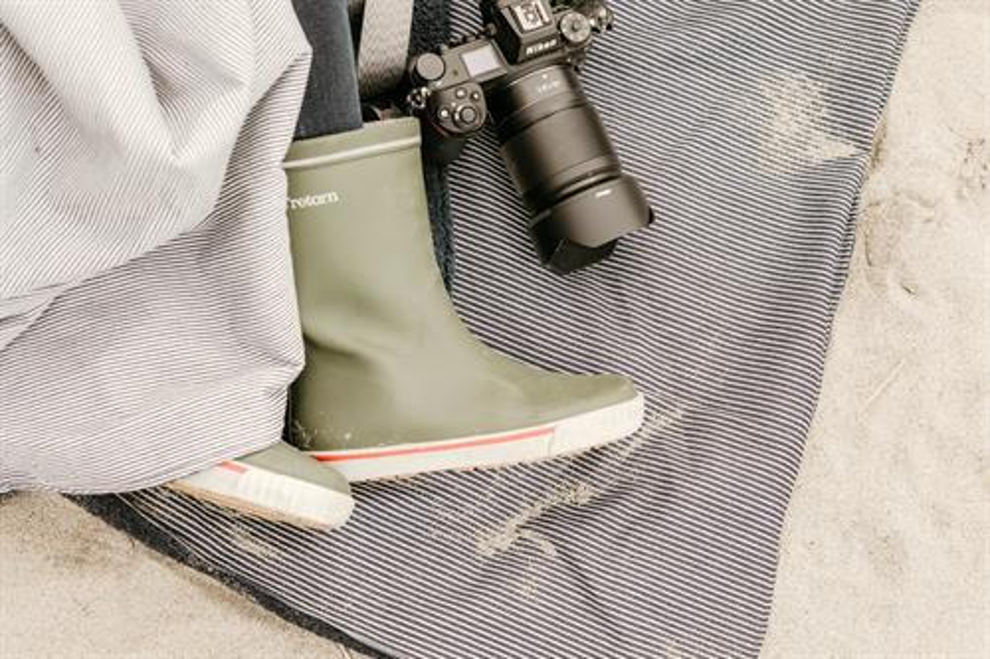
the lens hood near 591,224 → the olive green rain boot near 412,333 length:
0.156 m
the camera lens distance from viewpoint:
1.168 m
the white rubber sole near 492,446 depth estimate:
1.138 m
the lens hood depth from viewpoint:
1.165 m
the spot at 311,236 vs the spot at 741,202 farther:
the spot at 741,202
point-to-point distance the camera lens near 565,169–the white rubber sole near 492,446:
0.213 m
